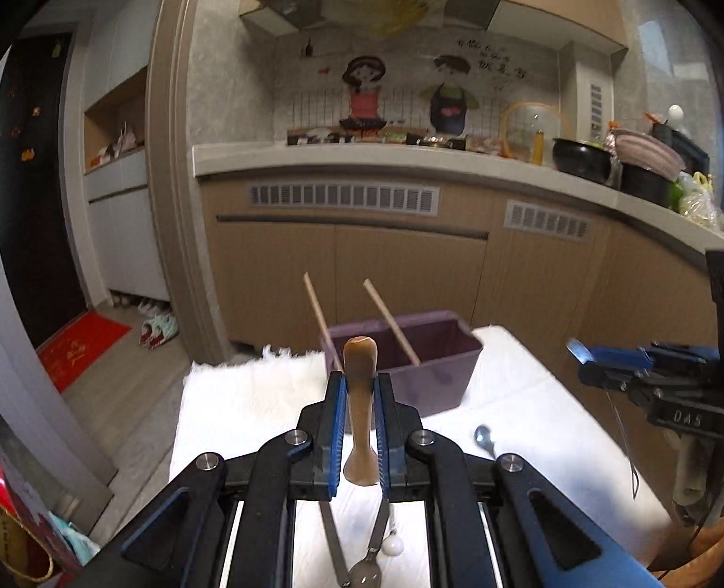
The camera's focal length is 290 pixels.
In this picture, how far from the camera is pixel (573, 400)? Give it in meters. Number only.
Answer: 0.362
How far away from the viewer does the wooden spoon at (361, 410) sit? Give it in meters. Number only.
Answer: 0.118
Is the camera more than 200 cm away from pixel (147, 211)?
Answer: Nope.
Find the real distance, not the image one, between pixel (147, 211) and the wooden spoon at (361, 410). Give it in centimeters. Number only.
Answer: 156.8
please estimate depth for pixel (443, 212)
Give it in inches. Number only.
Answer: 29.9
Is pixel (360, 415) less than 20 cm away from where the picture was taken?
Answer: Yep.
